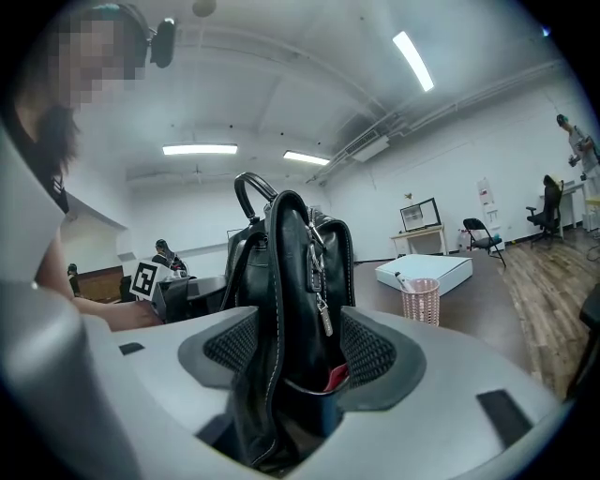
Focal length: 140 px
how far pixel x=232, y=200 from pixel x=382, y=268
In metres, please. 3.554 metres.
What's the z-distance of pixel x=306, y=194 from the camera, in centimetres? 445.7 centimetres.
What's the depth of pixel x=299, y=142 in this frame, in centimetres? 297.9 centimetres.
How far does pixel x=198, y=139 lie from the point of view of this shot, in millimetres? 2011 millimetres.
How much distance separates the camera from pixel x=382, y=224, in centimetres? 349.9 centimetres.
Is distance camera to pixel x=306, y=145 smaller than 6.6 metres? Yes.
